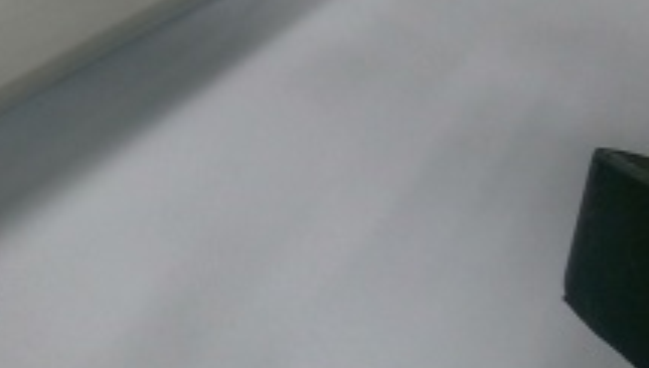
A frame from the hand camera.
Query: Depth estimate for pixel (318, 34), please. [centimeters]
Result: About 34.7 cm.
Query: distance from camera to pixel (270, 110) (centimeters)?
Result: About 29.7 cm.
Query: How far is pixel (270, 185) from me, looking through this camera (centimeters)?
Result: About 26.5 cm.
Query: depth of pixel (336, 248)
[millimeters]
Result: About 252 mm.
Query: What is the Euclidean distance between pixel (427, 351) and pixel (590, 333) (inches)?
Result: About 2.7 in.
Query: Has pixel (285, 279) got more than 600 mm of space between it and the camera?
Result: Nope.
